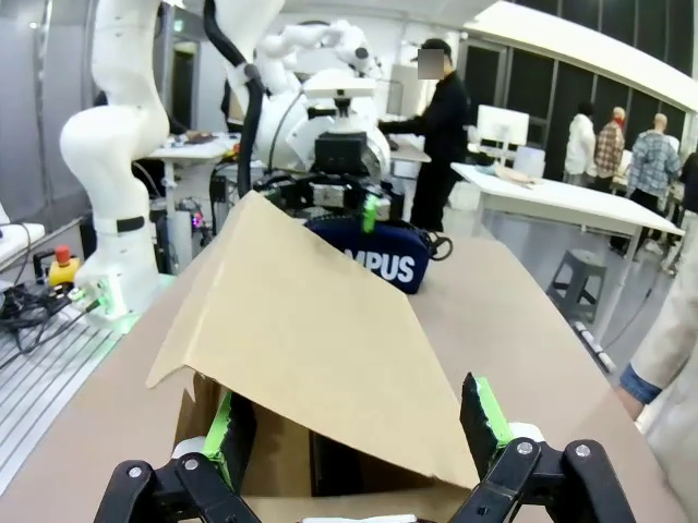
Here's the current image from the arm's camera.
whether the spot at pixel (610, 486) is farther from the viewer than the spot at pixel (89, 488) no
whether the spot at pixel (524, 493) is farther from the viewer than the spot at pixel (80, 166) no
whether the spot at pixel (581, 361) is farther from the viewer than the spot at pixel (551, 274) no
Tell me the distance from the viewpoint to the spot at pixel (538, 245). Depth: 365.9cm.
Can you estimate how far the spot at pixel (610, 486) is from the spot at pixel (89, 488)? Just about 33.6cm.
